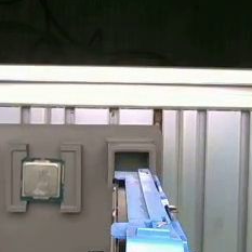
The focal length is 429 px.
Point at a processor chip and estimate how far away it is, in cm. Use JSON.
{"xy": [40, 179], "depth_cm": 36.5}
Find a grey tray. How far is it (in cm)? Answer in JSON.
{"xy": [47, 247], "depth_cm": 37.8}
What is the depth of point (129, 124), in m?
0.381
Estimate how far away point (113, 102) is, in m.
0.386
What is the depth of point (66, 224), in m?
0.377
